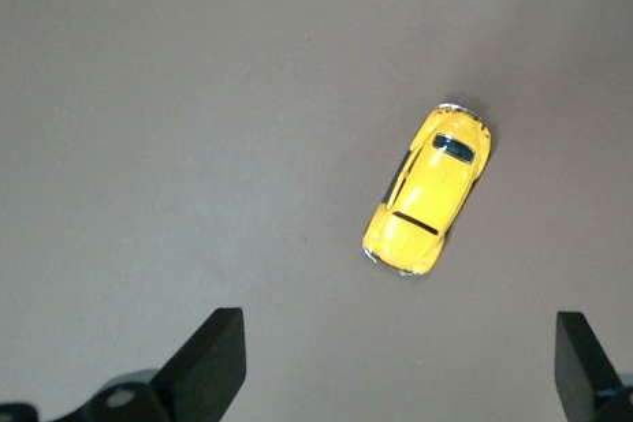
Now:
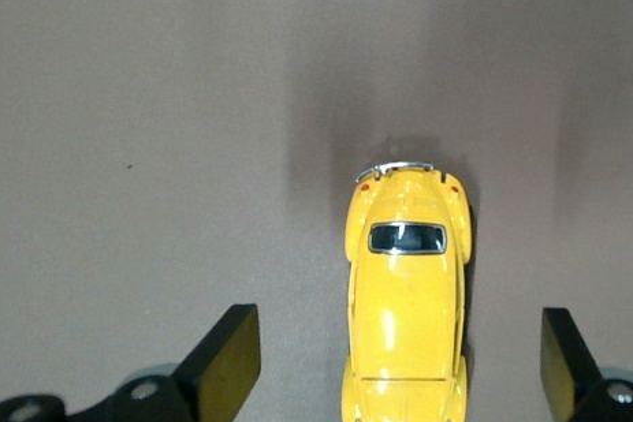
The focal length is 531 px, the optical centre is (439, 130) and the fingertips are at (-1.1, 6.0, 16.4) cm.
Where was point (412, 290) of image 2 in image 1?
[441, 177]
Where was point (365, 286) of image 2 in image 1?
[419, 163]
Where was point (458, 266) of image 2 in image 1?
[471, 179]
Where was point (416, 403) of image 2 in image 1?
[411, 243]
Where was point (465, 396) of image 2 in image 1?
[438, 254]
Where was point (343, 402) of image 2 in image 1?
[370, 225]
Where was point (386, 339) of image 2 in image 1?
[415, 197]
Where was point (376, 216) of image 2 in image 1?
[440, 130]
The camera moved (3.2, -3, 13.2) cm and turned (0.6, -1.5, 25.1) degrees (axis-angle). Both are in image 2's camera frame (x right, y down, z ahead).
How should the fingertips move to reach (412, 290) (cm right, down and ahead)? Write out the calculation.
Match in image 1: (441, 177)
Lens distortion: small
Without the rotation = (441, 177) rotated by (-0.6, 1.5, -25.1) degrees = (475, 174)
Parallax in y = 174 - 290 = -116 px
Pixels from centre = 174 - 130 = 44 px
Depth = (focal length * move down - pixels from centre * move ahead) / parallax = (531 * (-3) - 44 * 13.2) / (-116) = (-1593 - 580.8) / (-116) = -2173.8 / (-116) = 18.7 cm
Right of the camera = (x - centre x) * depth / focal length = (412 - 439) * 18.7 / 531 = -1.0 cm
Down from the camera = (y - centre y) * depth / focal length = (290 - 130) * 18.7 / 531 = 5.6 cm
From the fingertips = (right, down, depth) - fingertips = (-1.0, 5.6, 18.7) - (-1.1, 6.0, 16.4) = (0.1, -0.4, 2.3) cm
Is that point where the fingertips would close? no
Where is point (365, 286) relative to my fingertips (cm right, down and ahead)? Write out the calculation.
Match in image 1: (419, 163)
Lens distortion: small
Without the rotation = (419, 163) rotated by (-0.6, 1.5, -25.1) degrees = (450, 171)
Parallax in y = 171 - 286 = -115 px
Pixels from centre = 171 - 130 = 41 px
Depth = (focal length * move down - pixels from centre * move ahead) / parallax = (531 * (-3) - 41 * 13.2) / (-115) = (-1593 - 541.2) / (-115) = -2134.2 / (-115) = 18.6 cm
Right of the camera = (x - centre x) * depth / focal length = (365 - 439) * 18.6 / 531 = -2.6 cm
Down from the camera = (y - centre y) * depth / focal length = (286 - 130) * 18.6 / 531 = 5.5 cm
From the fingertips = (right, down, depth) - fingertips = (-2.6, 5.5, 18.6) - (-1.1, 6.0, 16.4) = (-1.5, -0.5, 2.2) cm
Is that point where the fingertips would close? no
